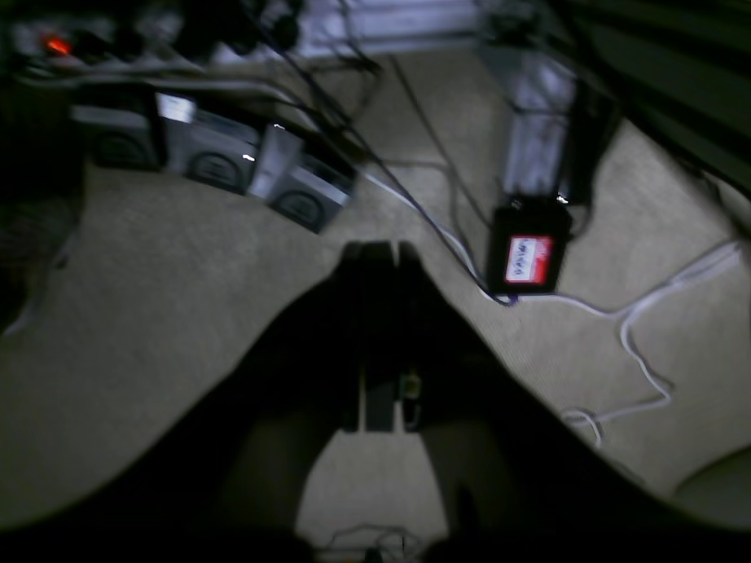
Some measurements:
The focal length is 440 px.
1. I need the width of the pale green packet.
I don't see any pale green packet in this image.
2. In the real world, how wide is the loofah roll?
I can't spot any loofah roll.
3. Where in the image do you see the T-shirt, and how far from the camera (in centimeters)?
No T-shirt in view, so I can't say.
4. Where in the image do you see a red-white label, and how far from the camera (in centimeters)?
(529, 254), 60.5cm
